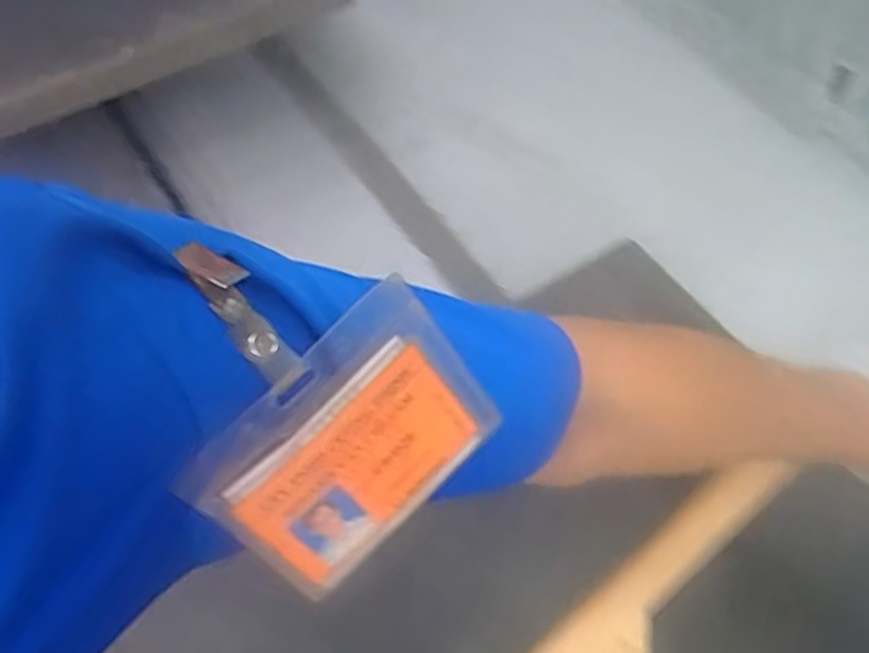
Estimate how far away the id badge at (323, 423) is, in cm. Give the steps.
Opposite edges: (244, 544), (452, 346)
Physical size: about 10.2 cm
Apparent size = sqrt((452 - 244)^2 + (544 - 346)^2) = 287 px
Focal length: about 750 px
Depth = focal length * physical size / apparent size = 750 * 10.2 / 287 = 26.7 cm
